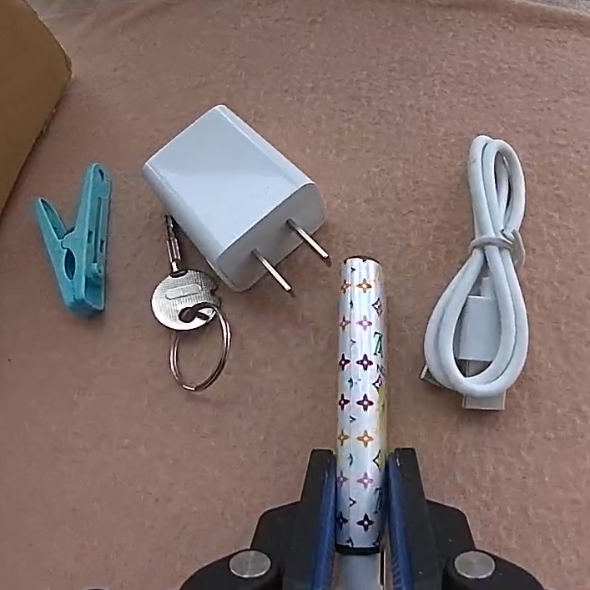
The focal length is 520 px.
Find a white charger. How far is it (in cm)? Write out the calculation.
Pixel: (244, 205)
Edge pixels: (196, 245), (294, 165)
Span in pixels = sqrt((294 - 196)^2 + (245 - 165)^2) = 127 px
Actual span ≈ 3.4 cm
Depth = focal length * actual span / span in pixels = 520 * 3.4 / 127 = 13.9 cm
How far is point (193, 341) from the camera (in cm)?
14.6
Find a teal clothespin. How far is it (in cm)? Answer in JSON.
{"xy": [78, 251], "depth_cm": 14.7}
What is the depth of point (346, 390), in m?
0.121
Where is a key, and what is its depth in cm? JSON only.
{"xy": [184, 300], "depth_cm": 14.7}
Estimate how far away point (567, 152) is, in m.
0.149
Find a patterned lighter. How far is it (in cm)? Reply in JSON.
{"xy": [360, 424], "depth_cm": 11.7}
